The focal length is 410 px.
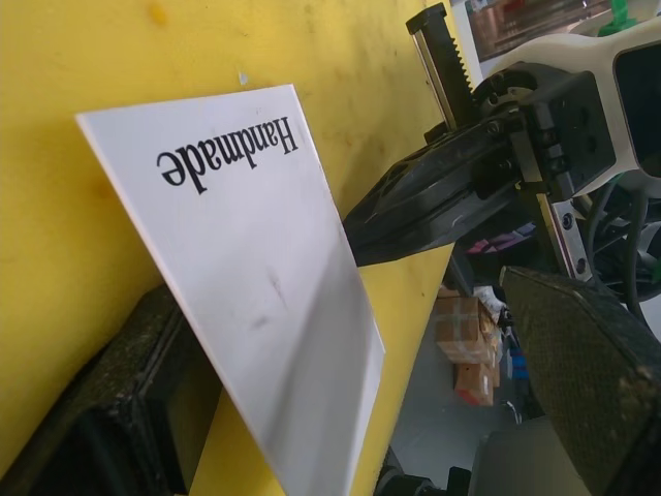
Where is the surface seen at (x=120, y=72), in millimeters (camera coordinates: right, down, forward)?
(-42, -35, 80)

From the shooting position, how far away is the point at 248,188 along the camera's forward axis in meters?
0.080

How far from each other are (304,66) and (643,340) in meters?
0.121

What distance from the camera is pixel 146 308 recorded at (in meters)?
0.074

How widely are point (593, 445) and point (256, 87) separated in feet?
0.369

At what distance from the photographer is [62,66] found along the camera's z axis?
70mm

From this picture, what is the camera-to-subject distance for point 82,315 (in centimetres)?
6.7

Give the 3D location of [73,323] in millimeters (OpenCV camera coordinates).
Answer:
(-42, 12, 66)

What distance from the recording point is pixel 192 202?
66mm

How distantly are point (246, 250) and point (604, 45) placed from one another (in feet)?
0.434

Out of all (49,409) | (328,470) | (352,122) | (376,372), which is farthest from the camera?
(352,122)

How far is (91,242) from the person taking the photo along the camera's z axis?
0.228 feet

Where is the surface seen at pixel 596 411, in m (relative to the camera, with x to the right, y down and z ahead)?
(0.043, 0.027, 0.065)

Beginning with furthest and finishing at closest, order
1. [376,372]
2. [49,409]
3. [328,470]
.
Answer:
[376,372] → [328,470] → [49,409]

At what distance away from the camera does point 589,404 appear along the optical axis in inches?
2.64

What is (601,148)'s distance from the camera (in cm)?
13.2

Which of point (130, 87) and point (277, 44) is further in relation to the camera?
point (277, 44)

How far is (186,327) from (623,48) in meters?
0.147

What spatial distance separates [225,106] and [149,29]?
0.029m

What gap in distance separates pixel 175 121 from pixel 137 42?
0.102 ft

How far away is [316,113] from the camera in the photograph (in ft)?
0.451

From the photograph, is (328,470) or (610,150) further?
(610,150)
